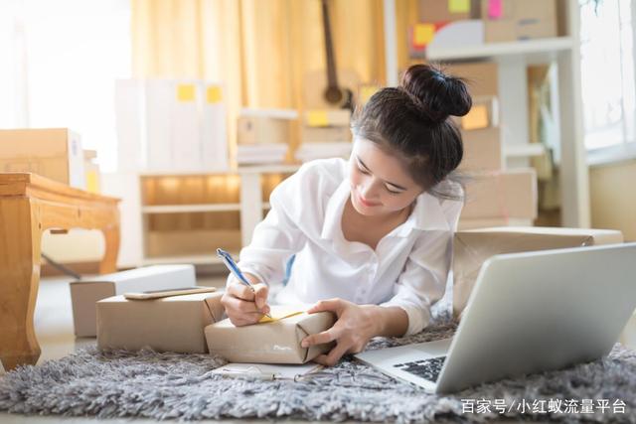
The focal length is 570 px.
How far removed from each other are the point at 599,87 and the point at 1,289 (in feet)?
8.26

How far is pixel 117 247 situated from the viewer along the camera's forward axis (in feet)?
6.75

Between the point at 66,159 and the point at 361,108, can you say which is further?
the point at 66,159

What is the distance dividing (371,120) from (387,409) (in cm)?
50

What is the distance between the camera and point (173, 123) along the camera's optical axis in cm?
271

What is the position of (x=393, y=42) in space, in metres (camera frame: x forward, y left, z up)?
(2.39, -0.31, 0.71)

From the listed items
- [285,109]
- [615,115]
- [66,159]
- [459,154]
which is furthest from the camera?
[285,109]

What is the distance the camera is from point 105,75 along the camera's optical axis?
10.3 feet

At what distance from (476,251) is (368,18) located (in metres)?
2.16

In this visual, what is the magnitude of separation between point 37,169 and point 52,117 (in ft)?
6.18

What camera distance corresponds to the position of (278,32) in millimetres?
3031

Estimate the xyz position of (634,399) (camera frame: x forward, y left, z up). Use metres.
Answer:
(0.69, -0.38, -0.23)

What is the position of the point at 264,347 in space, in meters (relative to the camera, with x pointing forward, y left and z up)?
(0.88, 0.08, -0.21)

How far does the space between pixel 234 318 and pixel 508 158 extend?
1.81 meters

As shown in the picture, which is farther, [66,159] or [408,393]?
[66,159]

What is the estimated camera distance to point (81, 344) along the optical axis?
4.16 feet

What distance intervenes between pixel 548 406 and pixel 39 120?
122 inches

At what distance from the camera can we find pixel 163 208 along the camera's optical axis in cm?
274

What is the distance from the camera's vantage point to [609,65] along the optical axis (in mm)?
2455

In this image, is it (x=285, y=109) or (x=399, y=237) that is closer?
(x=399, y=237)

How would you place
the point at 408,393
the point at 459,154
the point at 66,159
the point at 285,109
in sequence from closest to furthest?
1. the point at 408,393
2. the point at 459,154
3. the point at 66,159
4. the point at 285,109

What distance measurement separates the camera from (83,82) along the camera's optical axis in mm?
3146

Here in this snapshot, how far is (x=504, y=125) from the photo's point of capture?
96.2 inches
